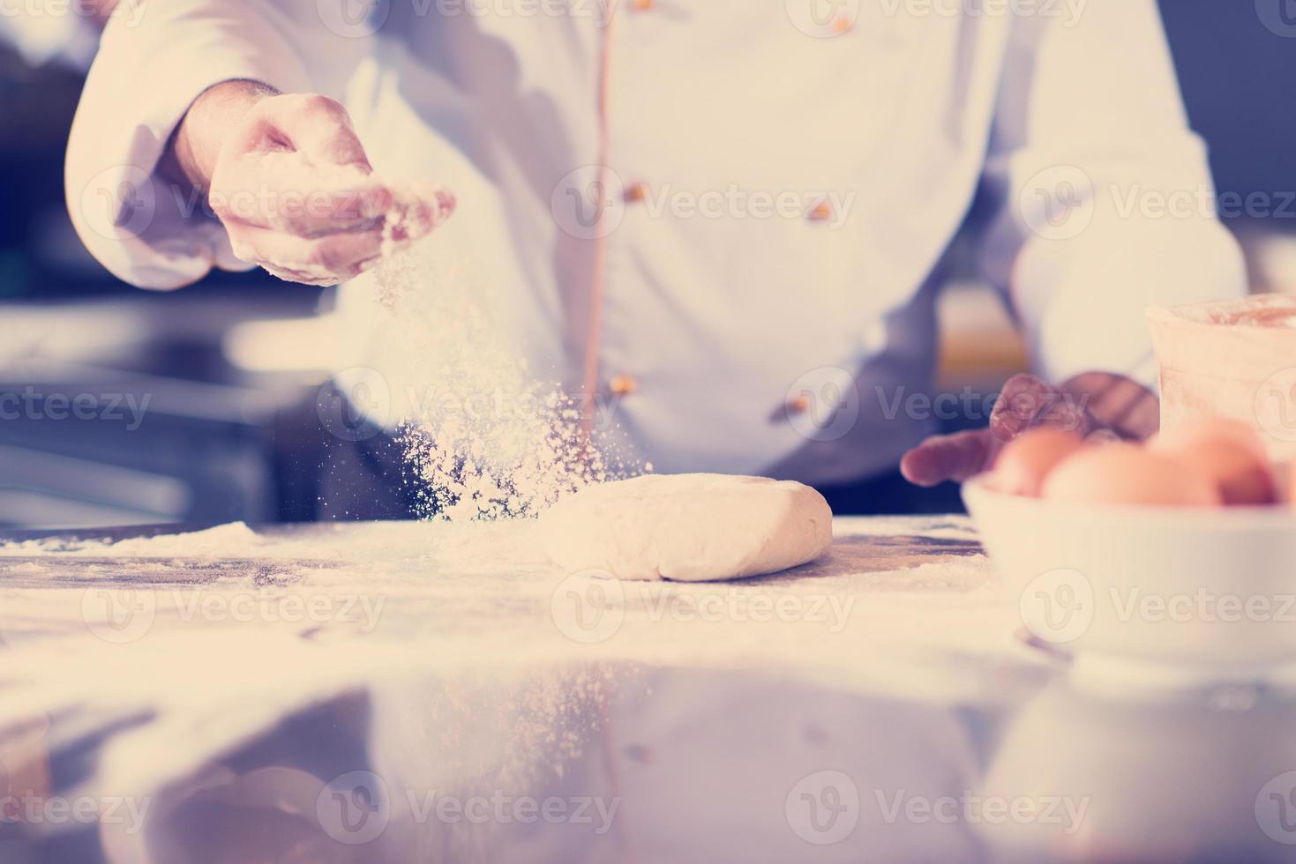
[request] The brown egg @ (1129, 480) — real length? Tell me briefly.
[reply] The overall length of the brown egg @ (1129, 480) works out to 2.4 inches.
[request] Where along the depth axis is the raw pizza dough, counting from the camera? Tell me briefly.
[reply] From the lens, the raw pizza dough is about 27.1 inches away.
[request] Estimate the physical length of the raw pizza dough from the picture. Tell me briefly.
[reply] The object referred to as the raw pizza dough is roughly 5.6 inches long.
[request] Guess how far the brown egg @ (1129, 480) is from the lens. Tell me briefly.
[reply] The brown egg @ (1129, 480) lies at roughly 20.0 inches from the camera.
